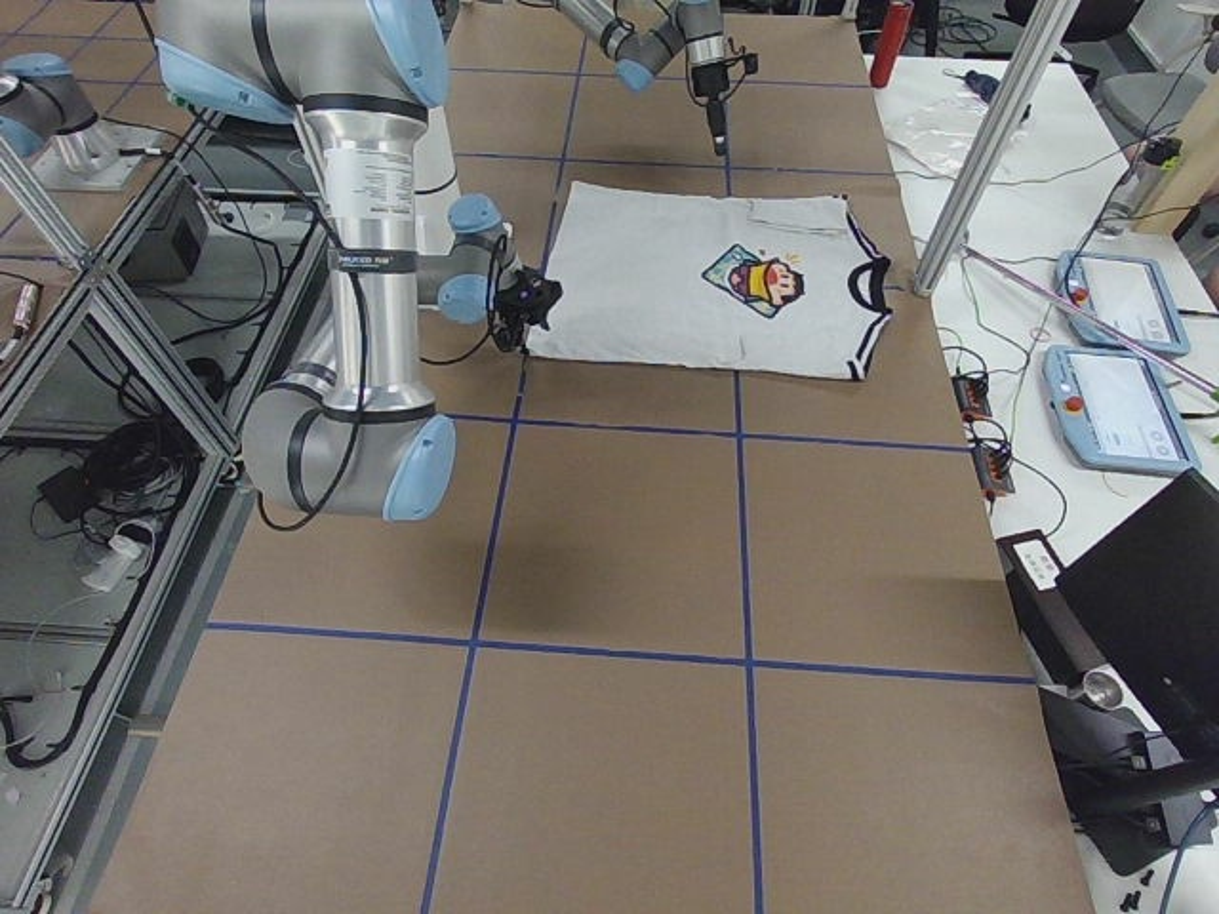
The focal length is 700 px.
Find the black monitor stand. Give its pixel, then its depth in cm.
(1136, 791), 87.6 cm
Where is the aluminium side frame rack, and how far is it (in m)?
(139, 358), 1.729 m
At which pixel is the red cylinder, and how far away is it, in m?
(896, 29), 1.977 m
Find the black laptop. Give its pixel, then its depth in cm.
(1143, 598), 87.7 cm
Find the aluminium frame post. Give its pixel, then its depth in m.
(1042, 33), 1.016 m
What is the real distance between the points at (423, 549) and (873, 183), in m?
1.318
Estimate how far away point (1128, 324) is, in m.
1.512
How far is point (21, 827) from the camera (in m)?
1.521
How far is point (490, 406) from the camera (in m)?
1.272
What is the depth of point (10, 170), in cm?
133.8
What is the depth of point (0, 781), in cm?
157.7
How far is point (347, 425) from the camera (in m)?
0.709
